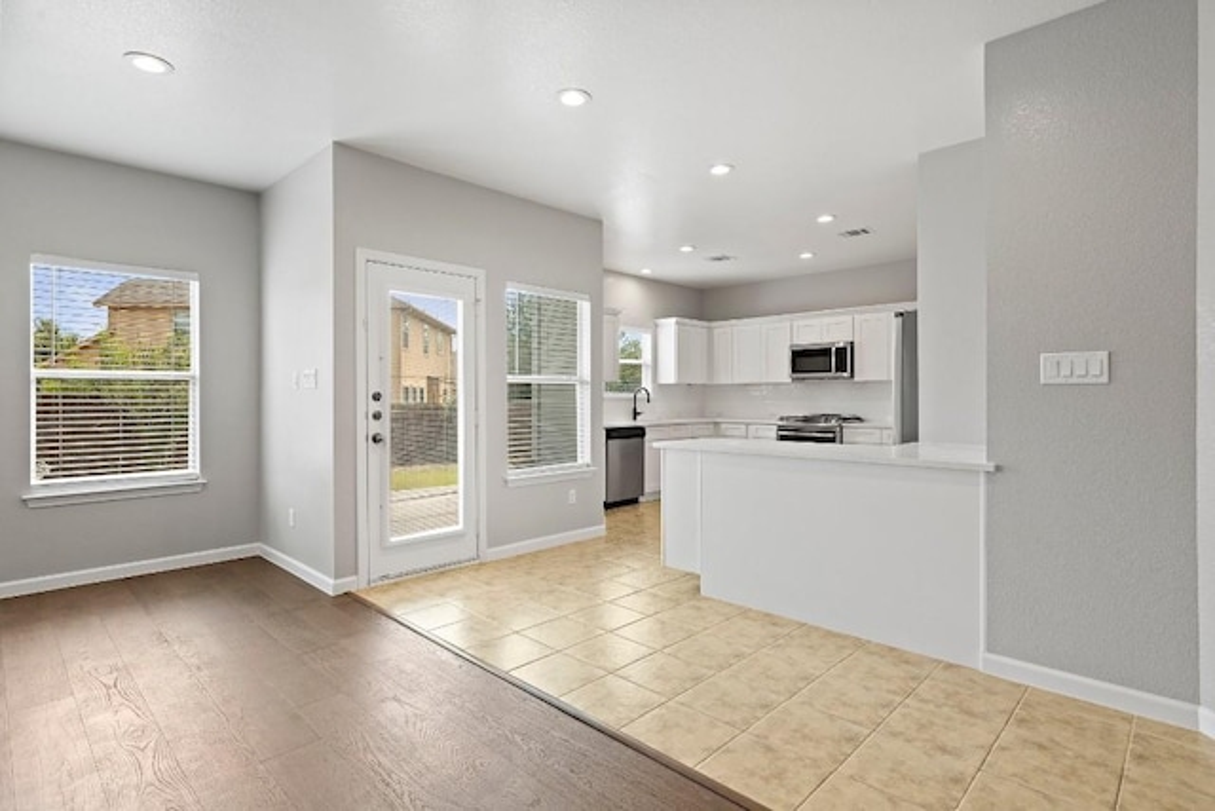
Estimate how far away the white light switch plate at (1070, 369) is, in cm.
252.0
